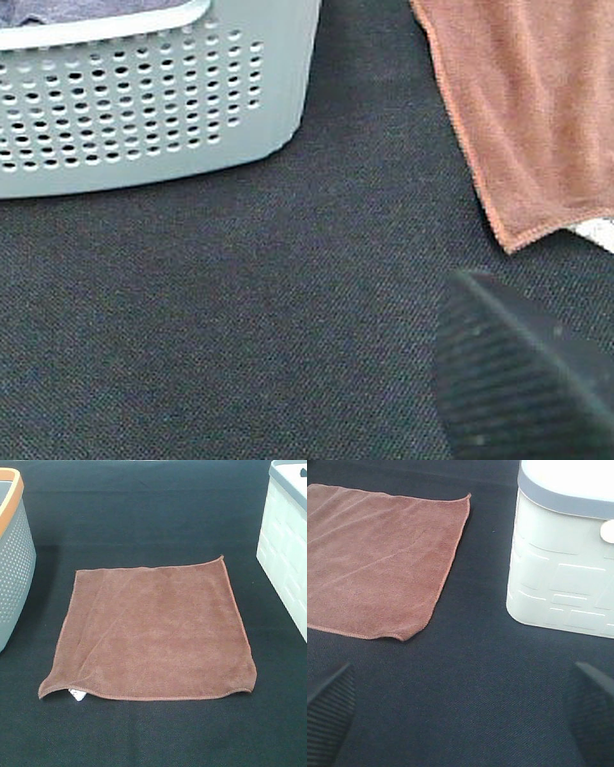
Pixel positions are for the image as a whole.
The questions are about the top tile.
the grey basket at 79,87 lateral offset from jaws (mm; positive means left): 48
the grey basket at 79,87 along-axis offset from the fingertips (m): 0.25
